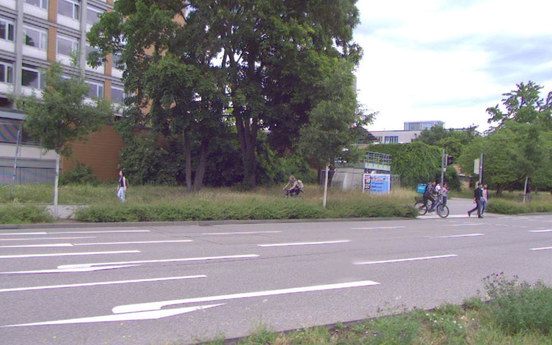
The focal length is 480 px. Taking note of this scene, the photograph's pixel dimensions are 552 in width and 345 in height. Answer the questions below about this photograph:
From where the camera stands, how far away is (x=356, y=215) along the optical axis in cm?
2239

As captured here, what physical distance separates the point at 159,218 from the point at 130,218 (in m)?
1.11

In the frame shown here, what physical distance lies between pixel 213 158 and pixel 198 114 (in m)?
15.1

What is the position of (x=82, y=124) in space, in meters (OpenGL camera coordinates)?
(-6.15, 1.47, -14.80)

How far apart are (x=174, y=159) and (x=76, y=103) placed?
76.7 feet

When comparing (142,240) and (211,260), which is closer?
(211,260)

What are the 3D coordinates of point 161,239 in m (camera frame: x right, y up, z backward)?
(-2.81, -1.58, -11.57)

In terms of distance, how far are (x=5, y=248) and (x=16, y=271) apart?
8.85 ft

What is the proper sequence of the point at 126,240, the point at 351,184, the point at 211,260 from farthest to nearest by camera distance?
the point at 351,184 → the point at 126,240 → the point at 211,260

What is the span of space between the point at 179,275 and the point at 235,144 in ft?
103

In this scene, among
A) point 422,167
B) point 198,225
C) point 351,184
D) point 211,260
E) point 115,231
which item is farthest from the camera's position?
point 422,167

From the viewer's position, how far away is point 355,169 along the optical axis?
127 ft

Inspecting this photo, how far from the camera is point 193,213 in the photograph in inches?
681

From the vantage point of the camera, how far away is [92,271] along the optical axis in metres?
7.05

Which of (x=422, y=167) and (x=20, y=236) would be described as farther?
(x=422, y=167)

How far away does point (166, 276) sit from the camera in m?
6.92

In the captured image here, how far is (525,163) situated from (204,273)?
1259 inches

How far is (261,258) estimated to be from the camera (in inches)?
357

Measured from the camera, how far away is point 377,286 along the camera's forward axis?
678 cm

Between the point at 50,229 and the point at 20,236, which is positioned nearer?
the point at 20,236

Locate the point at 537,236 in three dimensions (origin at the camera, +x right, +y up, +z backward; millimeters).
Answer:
(7868, -1876, -15705)

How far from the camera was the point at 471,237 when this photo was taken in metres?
14.4

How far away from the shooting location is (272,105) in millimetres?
31436
